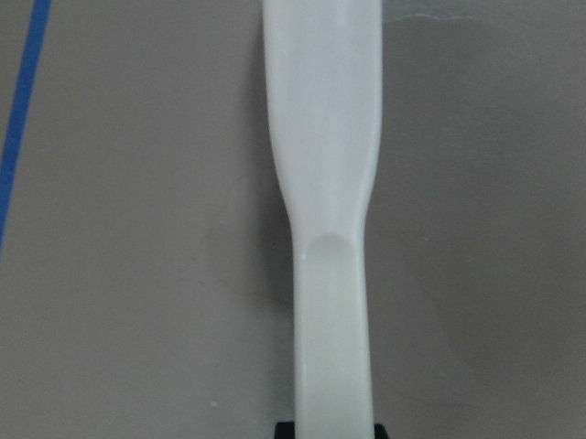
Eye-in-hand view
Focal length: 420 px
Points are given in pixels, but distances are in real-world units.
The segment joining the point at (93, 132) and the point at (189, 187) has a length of 0.063 m.
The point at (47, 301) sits 0.245 m from the camera.
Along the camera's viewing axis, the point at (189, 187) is 0.234 m out.
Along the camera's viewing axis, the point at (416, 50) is 0.219 m out.
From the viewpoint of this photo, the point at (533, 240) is 0.216 m away.
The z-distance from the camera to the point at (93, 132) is 0.238 m.
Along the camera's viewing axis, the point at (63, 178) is 0.241 m out.
